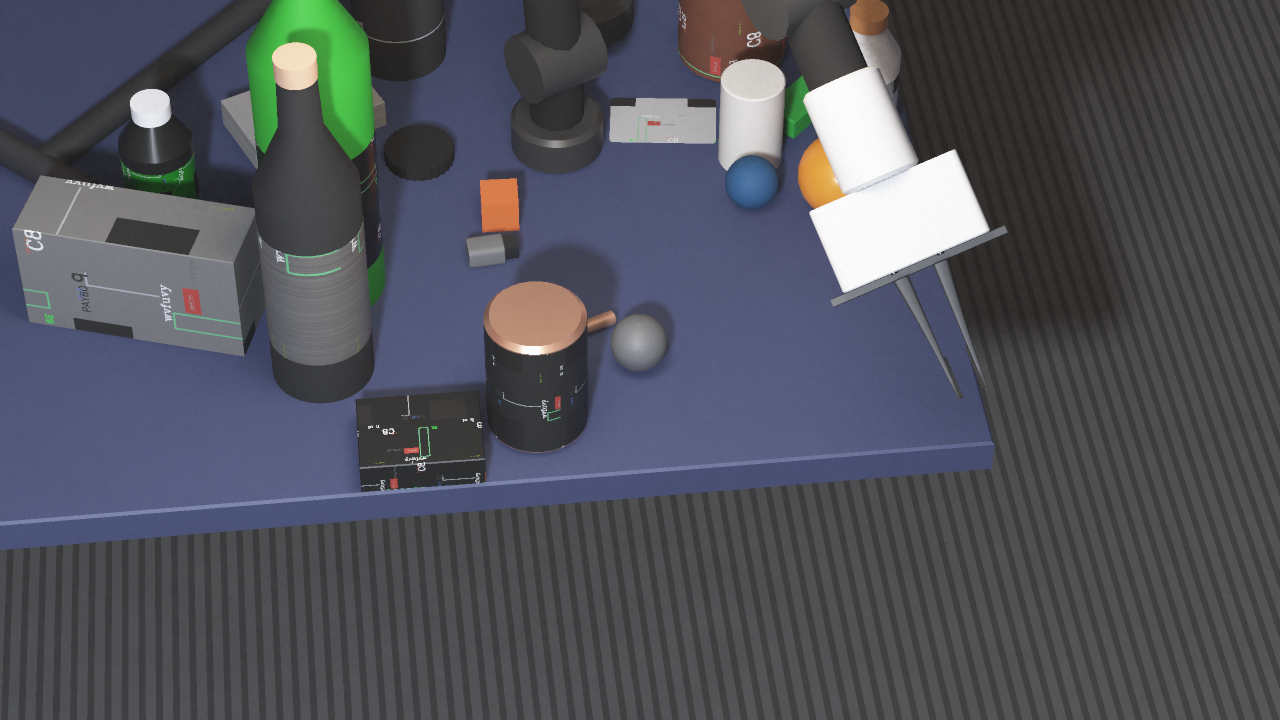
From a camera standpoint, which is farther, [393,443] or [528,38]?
[528,38]

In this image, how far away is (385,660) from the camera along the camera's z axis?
115.49 inches

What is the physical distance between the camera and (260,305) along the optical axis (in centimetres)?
233.5

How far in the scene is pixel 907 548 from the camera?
3037 millimetres

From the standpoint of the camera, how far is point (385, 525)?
3.053 metres

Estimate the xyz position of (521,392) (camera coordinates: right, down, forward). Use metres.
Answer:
(-0.084, 0.023, 2.198)

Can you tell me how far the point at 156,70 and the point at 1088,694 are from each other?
3.493 feet

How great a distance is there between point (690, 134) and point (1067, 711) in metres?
0.745

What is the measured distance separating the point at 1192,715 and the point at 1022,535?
264 mm

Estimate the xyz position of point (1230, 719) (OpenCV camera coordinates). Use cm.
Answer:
(55.4, 33.7, 289.1)

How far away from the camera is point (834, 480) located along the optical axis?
2.267 metres

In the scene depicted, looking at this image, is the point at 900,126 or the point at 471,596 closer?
the point at 900,126

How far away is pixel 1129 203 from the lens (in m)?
3.391

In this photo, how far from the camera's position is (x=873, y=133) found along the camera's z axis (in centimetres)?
207.3

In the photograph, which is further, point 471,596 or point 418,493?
point 471,596

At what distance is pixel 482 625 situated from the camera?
2964 millimetres

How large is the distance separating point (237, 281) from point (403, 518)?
828mm

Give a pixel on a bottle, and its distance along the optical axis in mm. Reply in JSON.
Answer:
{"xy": [157, 148], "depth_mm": 2336}

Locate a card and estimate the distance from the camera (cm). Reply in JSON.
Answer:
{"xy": [663, 120], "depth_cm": 250.5}
